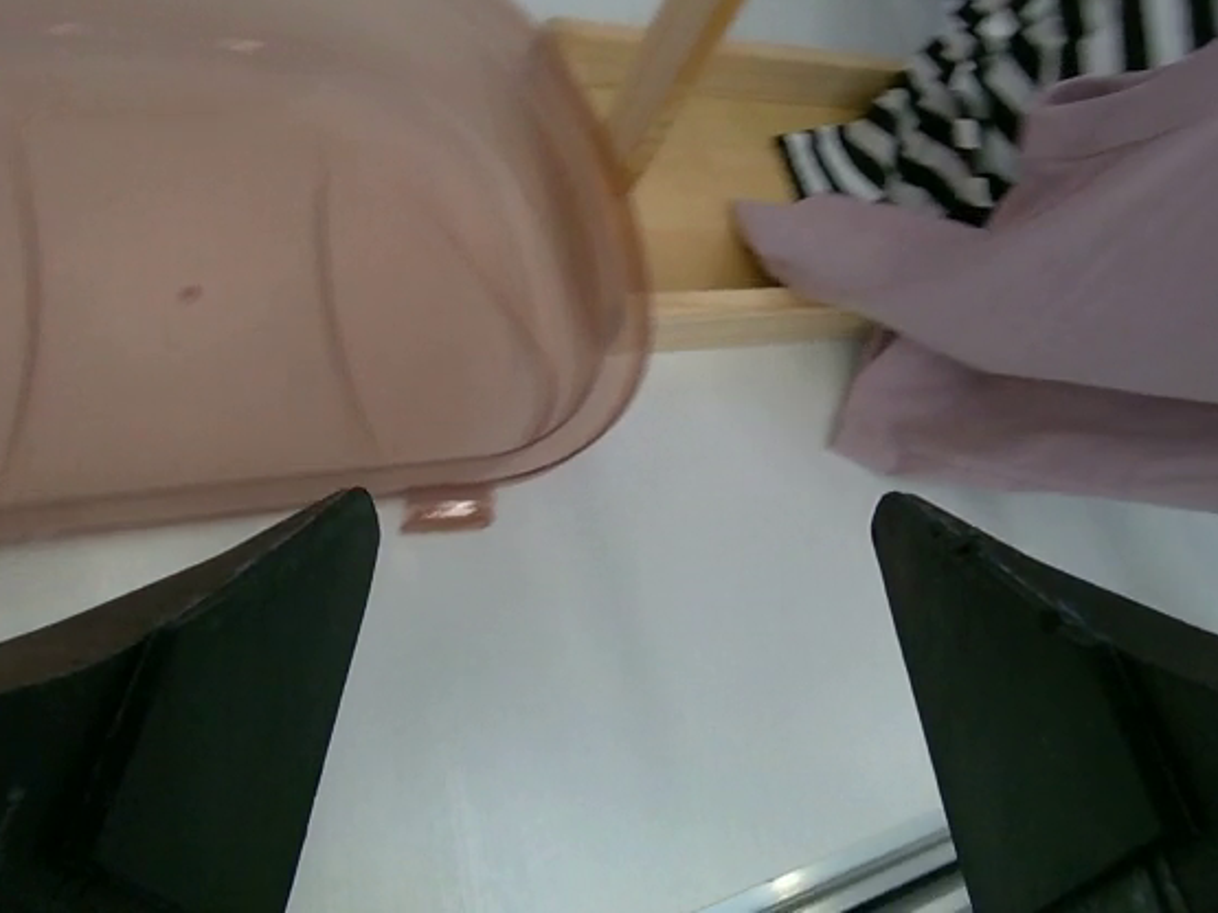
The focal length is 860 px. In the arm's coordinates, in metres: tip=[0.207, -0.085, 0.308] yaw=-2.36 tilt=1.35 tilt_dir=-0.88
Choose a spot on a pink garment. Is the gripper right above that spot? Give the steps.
Pink garment: pixel (1129, 341)
Spot straight below the gripper: (397, 706)
Error right in the image ≈ 0.298 m
Error up in the image ≈ 0.160 m
Image right, in the arm's axes = (cos(yaw), sin(yaw)) = (cos(-2.36), sin(-2.36)) = (-0.710, -0.704)
Image up, in the arm's axes = (-sin(yaw), cos(yaw)) = (0.704, -0.710)
Move = error right × image right + error up × image up = 0.298 × (-0.710, -0.704) + 0.160 × (0.704, -0.710) = (-0.099, -0.323) m
New position = tip + move = (0.207, -0.085) + (-0.099, -0.323) = (0.108, -0.408) m
Length of the move = √((-0.099)² + (-0.323)²) = 0.338 m
Lined up (within 0.02 m)? 0.338 ≥ 0.02, so no
